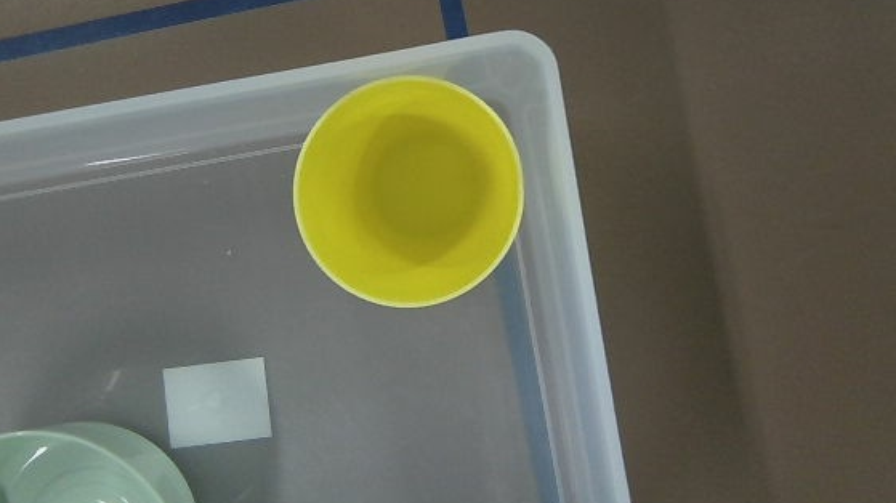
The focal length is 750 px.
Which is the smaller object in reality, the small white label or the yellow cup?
The small white label

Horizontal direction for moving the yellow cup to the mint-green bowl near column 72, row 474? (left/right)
Left

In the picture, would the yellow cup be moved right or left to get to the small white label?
Left

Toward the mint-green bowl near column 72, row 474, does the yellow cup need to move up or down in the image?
Down

